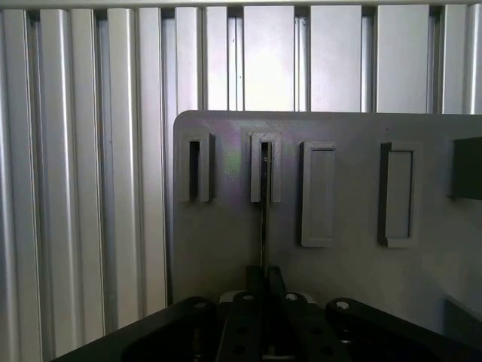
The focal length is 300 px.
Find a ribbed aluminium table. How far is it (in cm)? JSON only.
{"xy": [83, 188], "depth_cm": 18.1}
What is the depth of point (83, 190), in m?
0.181
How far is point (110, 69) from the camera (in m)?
0.177
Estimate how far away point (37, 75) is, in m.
0.179
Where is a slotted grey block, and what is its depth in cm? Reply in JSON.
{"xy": [266, 170], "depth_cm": 15.1}
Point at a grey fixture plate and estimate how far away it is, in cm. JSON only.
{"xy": [218, 249], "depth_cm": 17.4}
